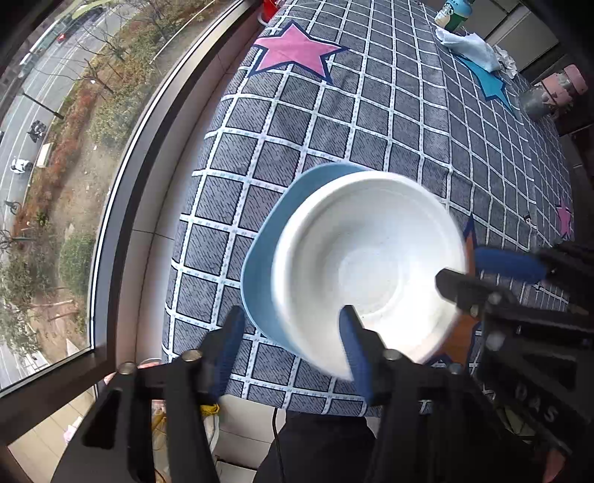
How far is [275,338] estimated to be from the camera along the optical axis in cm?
13.7

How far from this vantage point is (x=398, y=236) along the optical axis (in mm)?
148

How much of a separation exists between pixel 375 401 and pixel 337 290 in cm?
9.2

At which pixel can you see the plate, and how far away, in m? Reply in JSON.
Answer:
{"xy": [259, 261], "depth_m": 0.139}

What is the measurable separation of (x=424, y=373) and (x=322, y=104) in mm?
214

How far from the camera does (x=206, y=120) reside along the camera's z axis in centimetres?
66.6

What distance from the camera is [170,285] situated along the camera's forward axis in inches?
6.74

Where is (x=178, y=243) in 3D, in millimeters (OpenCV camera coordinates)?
(-93, -8, 171)

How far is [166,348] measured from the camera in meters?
0.17

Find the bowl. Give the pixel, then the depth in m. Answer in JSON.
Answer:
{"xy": [368, 267], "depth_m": 0.156}

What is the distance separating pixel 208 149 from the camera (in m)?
0.17

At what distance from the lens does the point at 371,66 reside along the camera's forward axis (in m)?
0.18

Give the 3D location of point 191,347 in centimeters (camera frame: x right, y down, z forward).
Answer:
(-8.4, 8.0, 16.8)

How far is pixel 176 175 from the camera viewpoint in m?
0.67

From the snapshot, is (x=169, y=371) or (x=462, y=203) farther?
(x=462, y=203)

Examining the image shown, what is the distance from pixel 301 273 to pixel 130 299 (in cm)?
73.1

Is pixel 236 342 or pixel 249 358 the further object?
pixel 249 358

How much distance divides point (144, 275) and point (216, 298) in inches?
26.15

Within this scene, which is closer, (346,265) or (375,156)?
(346,265)
